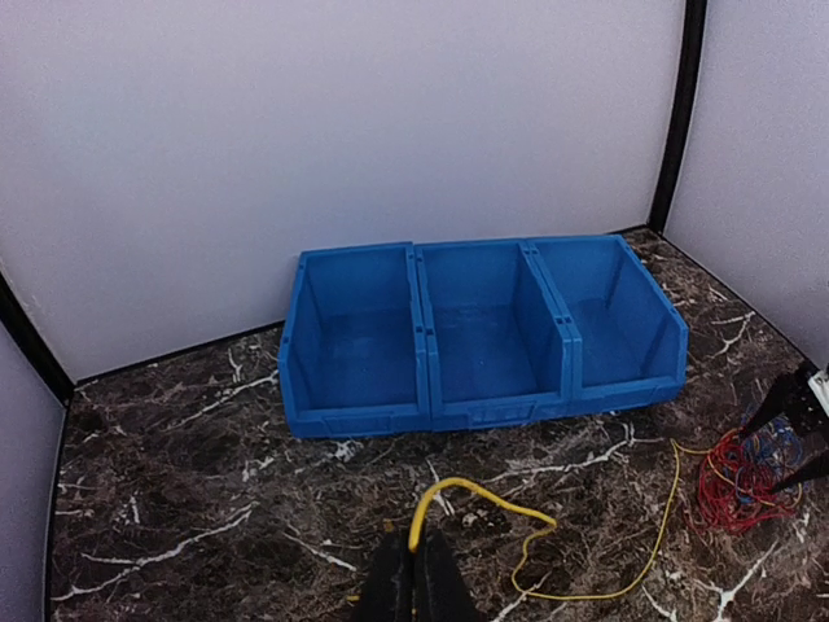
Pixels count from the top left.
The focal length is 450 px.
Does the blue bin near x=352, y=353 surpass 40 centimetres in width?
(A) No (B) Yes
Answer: (A) No
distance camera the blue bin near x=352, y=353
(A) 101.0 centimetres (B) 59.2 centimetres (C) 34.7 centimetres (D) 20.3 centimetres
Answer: (B) 59.2 centimetres
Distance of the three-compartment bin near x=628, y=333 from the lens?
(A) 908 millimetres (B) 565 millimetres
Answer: (B) 565 millimetres
